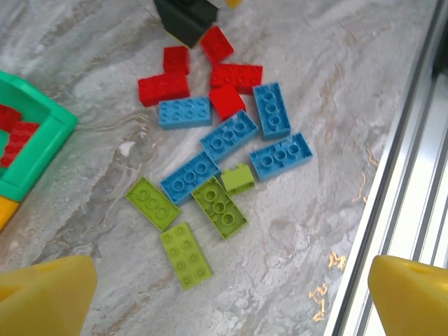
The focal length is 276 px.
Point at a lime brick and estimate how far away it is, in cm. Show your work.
Location: (186, 254)
Opposite edges: (171, 228), (199, 282)
Size in the image = sqrt((199 - 171)**2 + (282 - 228)**2) = 61 px
True size ~ 6.4 cm
Depth = focal length * true size / size in the image = 276 * 6.4 / 61 = 29.0 cm
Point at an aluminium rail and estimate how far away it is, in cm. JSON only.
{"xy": [413, 182], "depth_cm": 30.0}
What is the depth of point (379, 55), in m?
0.347
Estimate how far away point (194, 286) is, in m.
0.295
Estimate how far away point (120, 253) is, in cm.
31.5
